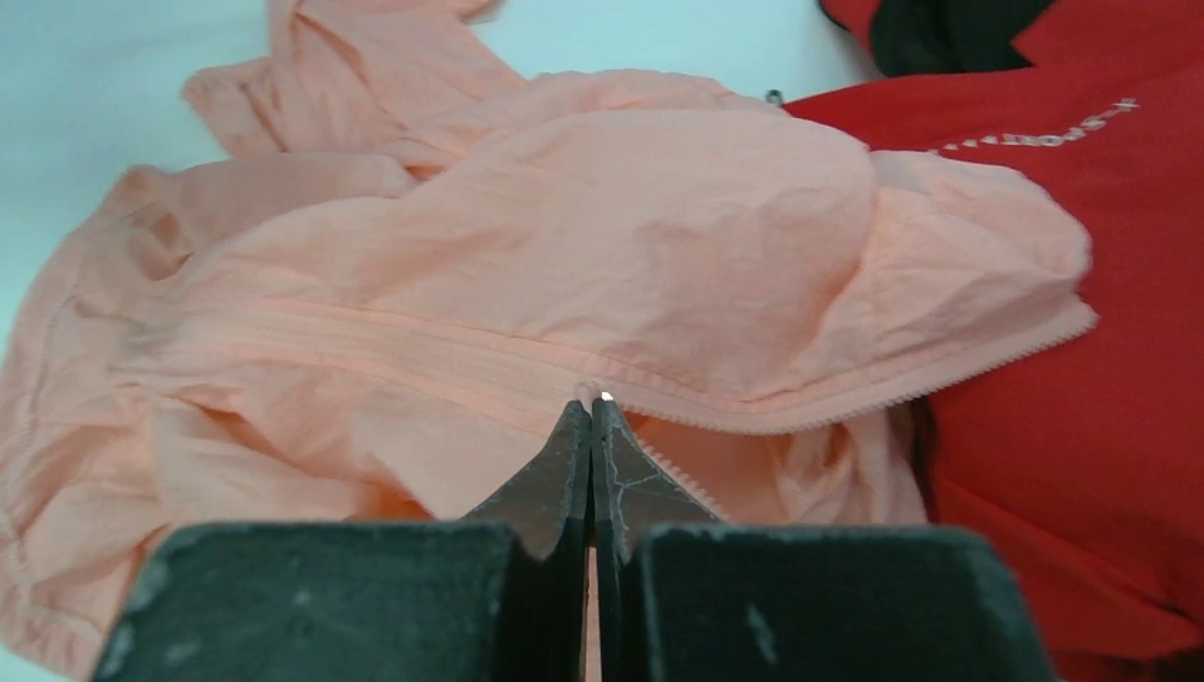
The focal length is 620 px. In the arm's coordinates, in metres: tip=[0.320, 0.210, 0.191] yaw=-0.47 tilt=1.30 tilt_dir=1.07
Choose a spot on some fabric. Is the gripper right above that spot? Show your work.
Fabric: pixel (1068, 462)
Going straight down, the gripper lands at: (552, 510)
Gap right in the image ~ 0.182 m
Gap up in the image ~ 0.005 m
Image right, in the arm's axes = (cos(yaw), sin(yaw)) = (cos(-0.47), sin(-0.47)) = (0.892, -0.453)
Image up, in the arm's axes = (-sin(yaw), cos(yaw)) = (0.453, 0.892)
Move = gap right * image right + gap up * image up = 0.182 * (0.892, -0.453) + 0.005 * (0.453, 0.892) = (0.165, -0.078) m
Target = tip + move = (0.320, 0.210) + (0.165, -0.078) = (0.485, 0.132) m
Length of the move = sqrt(0.165**2 + (-0.078)**2) = 0.183 m
Lined up (within 0.02 m)? 0.183 >= 0.02, so no
